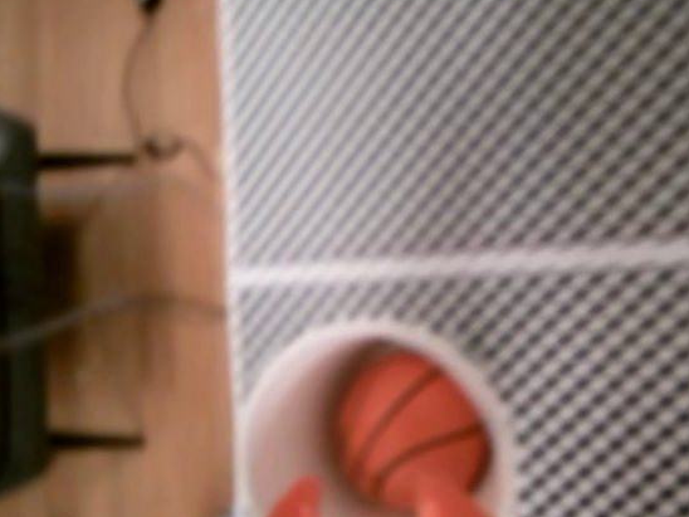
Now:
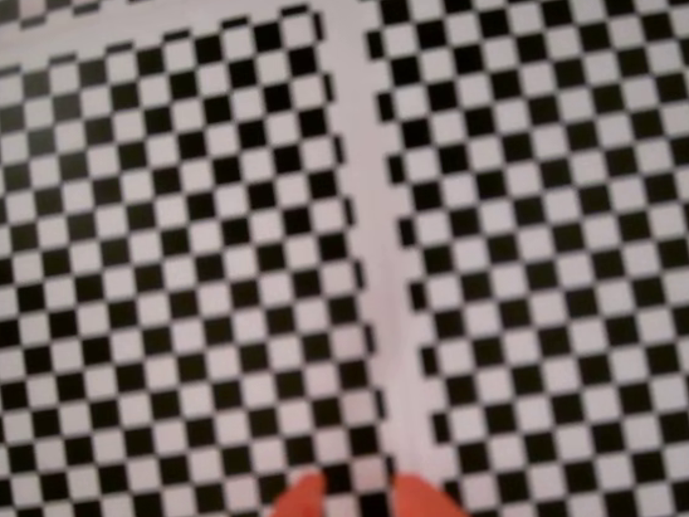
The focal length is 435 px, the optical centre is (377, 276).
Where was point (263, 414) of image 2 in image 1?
out of view
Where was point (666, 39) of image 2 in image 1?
out of view
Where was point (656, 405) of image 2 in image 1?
out of view
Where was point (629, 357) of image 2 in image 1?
out of view
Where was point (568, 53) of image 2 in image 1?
out of view
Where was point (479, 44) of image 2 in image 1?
out of view
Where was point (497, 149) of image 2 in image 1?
out of view
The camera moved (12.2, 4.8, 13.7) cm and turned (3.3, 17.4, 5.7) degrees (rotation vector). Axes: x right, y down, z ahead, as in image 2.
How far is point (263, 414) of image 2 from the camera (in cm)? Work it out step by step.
Match in image 1: out of view, so can't triangulate
Estimated depth ≈ 9.2 cm
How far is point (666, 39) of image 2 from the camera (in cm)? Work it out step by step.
Match in image 1: out of view, so can't triangulate
Estimated depth ≈ 9.3 cm
